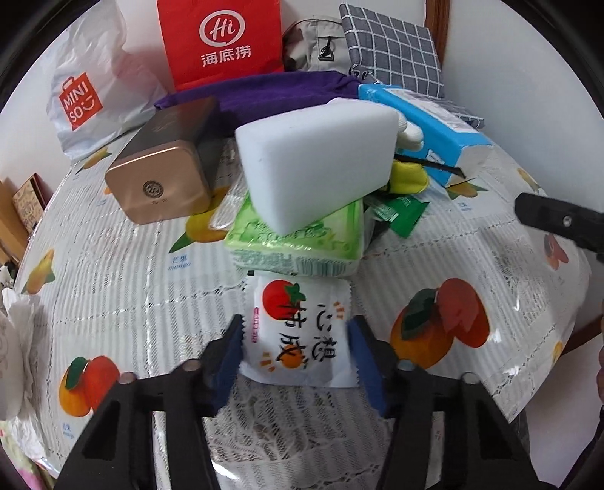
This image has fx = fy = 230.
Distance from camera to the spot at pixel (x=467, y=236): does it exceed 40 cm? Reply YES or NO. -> NO
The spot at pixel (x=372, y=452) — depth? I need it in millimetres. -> 83
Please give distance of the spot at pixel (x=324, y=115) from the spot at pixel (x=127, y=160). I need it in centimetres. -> 14.0
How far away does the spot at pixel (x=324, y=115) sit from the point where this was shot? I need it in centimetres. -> 8.3
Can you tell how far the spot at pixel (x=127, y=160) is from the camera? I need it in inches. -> 4.8
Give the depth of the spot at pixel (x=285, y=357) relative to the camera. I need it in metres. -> 0.107
